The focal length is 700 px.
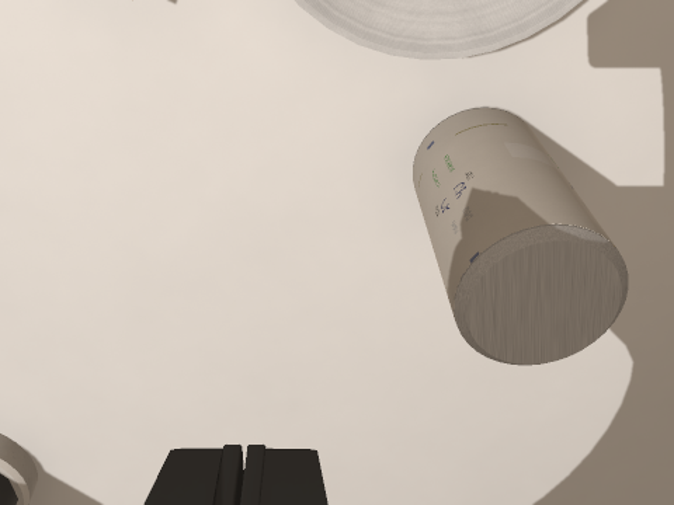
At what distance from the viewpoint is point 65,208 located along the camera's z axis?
0.37 metres

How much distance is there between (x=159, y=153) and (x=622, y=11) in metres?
0.23

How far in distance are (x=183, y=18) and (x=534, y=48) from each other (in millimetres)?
165

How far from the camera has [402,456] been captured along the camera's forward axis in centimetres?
48.5

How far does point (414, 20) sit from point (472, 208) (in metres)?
0.09

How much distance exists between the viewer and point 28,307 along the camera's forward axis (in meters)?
0.40

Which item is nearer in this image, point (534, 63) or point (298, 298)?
point (534, 63)

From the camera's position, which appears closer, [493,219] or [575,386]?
[493,219]

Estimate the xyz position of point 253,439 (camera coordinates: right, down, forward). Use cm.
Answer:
(-5.6, 12.6, 46.9)

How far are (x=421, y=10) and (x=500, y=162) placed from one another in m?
0.08

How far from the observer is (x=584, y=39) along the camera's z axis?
0.33 meters

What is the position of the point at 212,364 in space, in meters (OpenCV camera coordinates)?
(-0.077, 0.069, 0.431)

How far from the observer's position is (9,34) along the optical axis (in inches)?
12.51

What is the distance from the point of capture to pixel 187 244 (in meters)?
0.38

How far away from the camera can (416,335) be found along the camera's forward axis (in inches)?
16.80

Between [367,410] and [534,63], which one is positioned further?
[367,410]

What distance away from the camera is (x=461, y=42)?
1.014 feet
